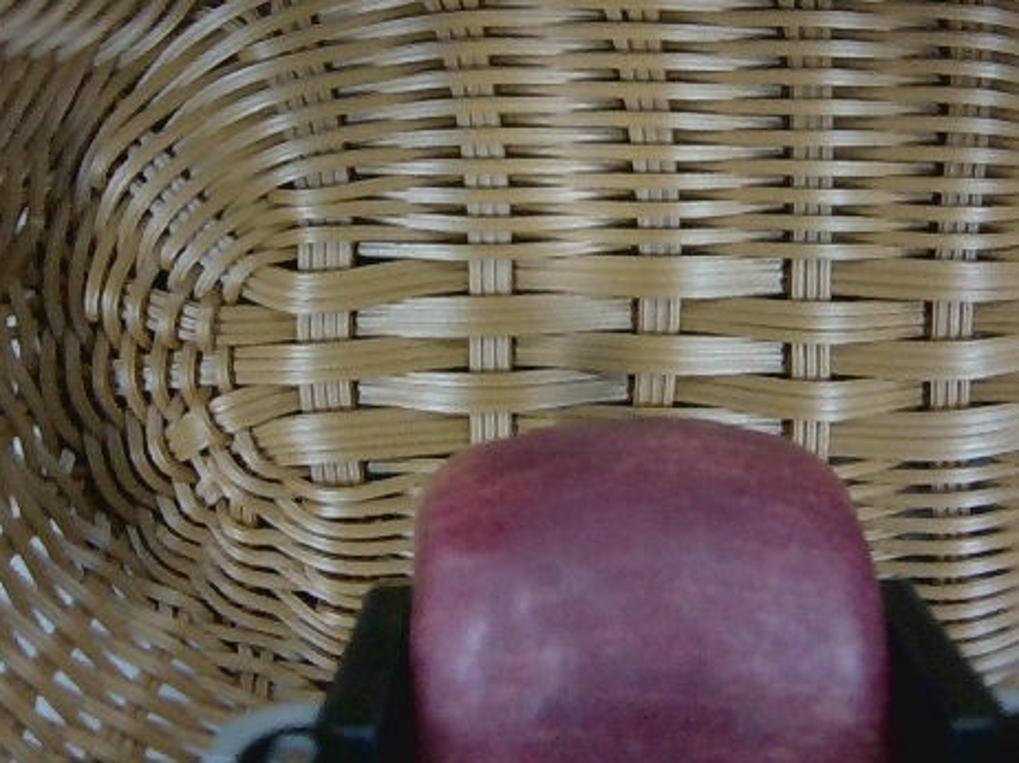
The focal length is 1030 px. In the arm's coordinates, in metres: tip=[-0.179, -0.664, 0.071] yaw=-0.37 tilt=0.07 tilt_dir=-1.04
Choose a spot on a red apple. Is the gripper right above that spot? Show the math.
Red apple: at (647, 596)
Going straight down, the gripper lands at: (635, 629)
Gap right in the image: about -0.002 m
Gap up in the image: about 0.020 m
Image right, in the arm's axes = (cos(yaw), sin(yaw)) = (cos(-0.37), sin(-0.37)) = (0.932, -0.362)
Image up, in the arm's axes = (-sin(yaw), cos(yaw)) = (0.362, 0.932)
Move = gap right * image right + gap up * image up = -0.002 * (0.932, -0.362) + 0.020 * (0.362, 0.932) = (0.005, 0.019) m
Target = tip + move = (-0.179, -0.664) + (0.005, 0.019) = (-0.174, -0.645) m
Distance to move = sqrt(0.005^2 + 0.019^2) = 0.01965 m
Lined up (within 0.02 m)? 0.01965 < 0.02, so yes
